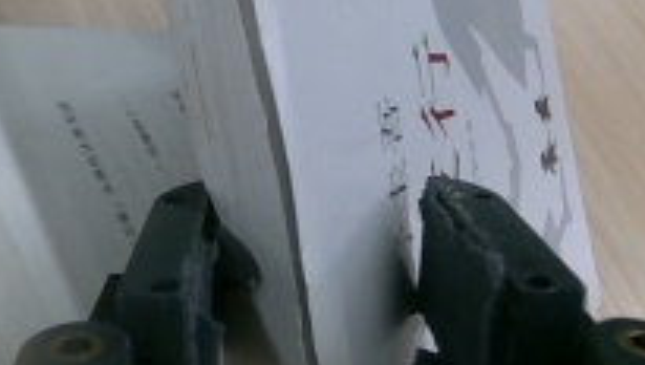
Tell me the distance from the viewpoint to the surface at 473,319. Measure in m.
That's 0.084 m.

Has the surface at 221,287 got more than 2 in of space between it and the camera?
Yes

